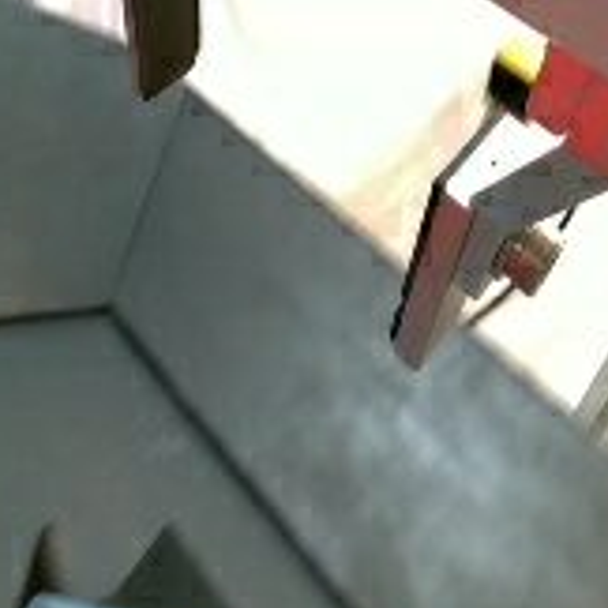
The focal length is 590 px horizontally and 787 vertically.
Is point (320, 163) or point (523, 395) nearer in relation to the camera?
point (523, 395)

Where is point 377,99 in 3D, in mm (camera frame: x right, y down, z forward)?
(77, -163, 635)

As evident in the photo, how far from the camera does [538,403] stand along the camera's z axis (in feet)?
1.597

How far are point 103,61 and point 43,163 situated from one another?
112 millimetres

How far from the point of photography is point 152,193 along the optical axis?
0.588 meters

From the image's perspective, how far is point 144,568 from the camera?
332 mm

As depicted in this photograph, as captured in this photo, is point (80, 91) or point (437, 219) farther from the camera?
point (80, 91)

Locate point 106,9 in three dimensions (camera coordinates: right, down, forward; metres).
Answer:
(-0.285, -0.321, 0.823)

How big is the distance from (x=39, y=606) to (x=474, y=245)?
15.9cm

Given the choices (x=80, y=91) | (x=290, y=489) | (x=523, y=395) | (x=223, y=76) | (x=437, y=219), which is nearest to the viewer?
(x=437, y=219)

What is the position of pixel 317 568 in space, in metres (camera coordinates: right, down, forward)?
(0.009, 0.147, 0.438)

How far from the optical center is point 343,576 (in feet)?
1.422

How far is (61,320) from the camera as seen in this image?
19.45 inches

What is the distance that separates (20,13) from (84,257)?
0.165m

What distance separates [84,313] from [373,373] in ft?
0.853

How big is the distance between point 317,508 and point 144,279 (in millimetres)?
229

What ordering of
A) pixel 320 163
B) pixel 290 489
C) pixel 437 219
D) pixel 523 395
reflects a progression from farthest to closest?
pixel 320 163
pixel 523 395
pixel 290 489
pixel 437 219

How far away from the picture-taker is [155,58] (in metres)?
0.138

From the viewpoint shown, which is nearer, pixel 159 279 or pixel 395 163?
pixel 159 279

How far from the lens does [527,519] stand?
0.448 m

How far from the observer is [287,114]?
0.674 m

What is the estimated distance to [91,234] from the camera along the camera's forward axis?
523mm

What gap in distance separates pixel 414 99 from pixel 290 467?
0.321m
